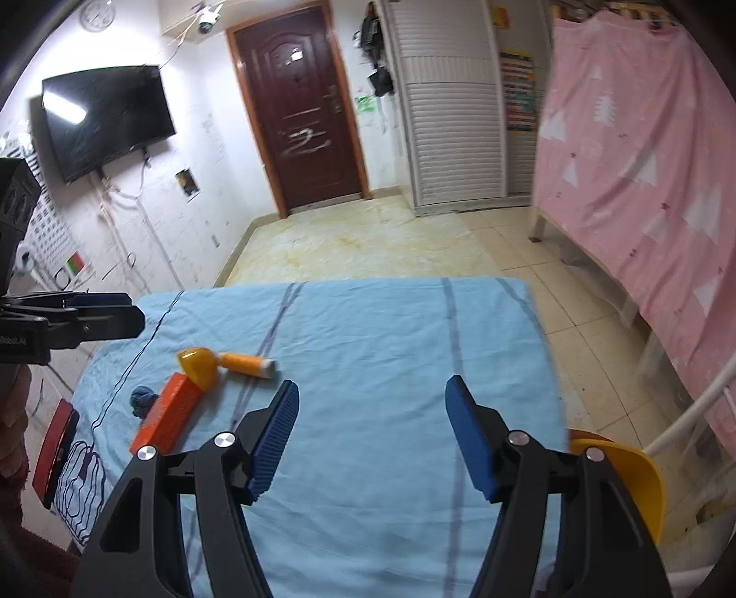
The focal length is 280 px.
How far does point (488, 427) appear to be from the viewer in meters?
0.082

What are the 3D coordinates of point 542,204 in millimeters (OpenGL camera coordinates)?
(1038, 656, -1373)

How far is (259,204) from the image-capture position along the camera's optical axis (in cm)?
245.7

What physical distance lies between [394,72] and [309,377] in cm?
195.3

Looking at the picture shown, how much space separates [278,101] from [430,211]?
5.389 ft

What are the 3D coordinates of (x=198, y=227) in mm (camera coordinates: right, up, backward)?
(-1149, 581, -1578)

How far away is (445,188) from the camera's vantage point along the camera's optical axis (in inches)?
75.64

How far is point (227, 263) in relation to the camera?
194.2cm

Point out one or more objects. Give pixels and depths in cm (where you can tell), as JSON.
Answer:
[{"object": "brown door", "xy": [299, 106], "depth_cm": 190.3}, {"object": "pink curtain", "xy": [644, 161]}, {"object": "box", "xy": [168, 414], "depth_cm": 18.1}, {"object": "yellow bin", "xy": [635, 474]}]

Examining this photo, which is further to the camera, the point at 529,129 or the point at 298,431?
the point at 529,129

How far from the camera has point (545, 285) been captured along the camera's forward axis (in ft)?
4.273

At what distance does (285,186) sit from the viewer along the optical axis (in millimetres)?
2397

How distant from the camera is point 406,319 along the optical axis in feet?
0.803

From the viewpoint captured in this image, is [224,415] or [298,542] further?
[224,415]

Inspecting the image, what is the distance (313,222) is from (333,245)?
0.557m

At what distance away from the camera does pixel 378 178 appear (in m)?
2.423

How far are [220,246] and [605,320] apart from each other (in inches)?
98.42

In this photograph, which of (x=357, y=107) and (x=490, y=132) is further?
(x=357, y=107)
